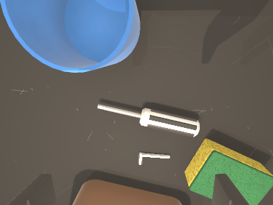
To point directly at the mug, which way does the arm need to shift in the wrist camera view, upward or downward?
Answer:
up
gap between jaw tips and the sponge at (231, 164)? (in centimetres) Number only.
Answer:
16.1
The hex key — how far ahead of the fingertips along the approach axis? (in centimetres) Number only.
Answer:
14.6
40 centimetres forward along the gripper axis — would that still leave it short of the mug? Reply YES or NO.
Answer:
NO.
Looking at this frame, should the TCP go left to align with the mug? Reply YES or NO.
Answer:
YES.
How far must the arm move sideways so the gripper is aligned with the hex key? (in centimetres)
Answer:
right by 1.0
